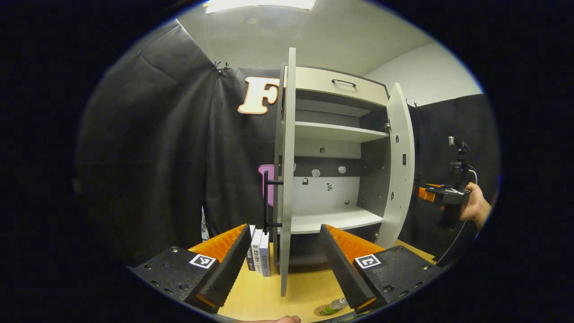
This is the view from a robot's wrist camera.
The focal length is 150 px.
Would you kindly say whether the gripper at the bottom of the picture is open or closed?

It is open.

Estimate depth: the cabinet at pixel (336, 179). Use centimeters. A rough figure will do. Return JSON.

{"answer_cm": 73}

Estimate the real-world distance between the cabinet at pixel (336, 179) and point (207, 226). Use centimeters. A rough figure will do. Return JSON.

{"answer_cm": 78}

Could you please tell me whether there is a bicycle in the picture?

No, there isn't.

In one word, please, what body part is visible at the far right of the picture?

Hand

